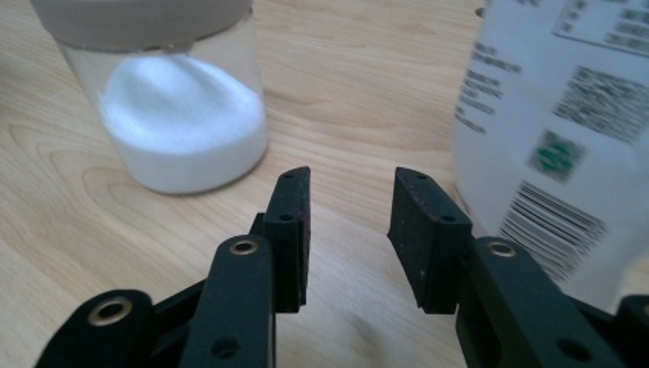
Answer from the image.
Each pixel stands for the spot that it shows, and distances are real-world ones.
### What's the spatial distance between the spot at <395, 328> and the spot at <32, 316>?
13.5 centimetres.

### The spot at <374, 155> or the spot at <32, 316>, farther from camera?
The spot at <374, 155>.

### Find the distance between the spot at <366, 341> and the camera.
11.9 centimetres.

